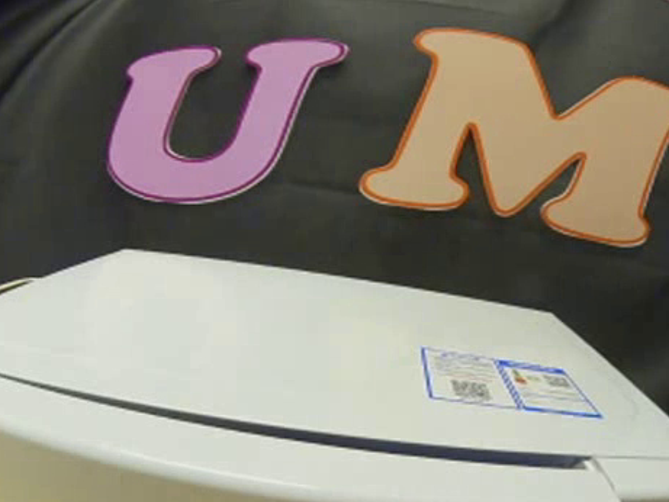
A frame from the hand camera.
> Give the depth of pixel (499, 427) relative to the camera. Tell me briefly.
16.7 centimeters.
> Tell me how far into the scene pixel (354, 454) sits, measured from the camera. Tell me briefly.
About 14.2 centimeters.
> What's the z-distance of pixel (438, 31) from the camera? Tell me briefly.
49.7 centimeters, roughly.
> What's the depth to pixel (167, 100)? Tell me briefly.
Depth: 54.5 centimeters.
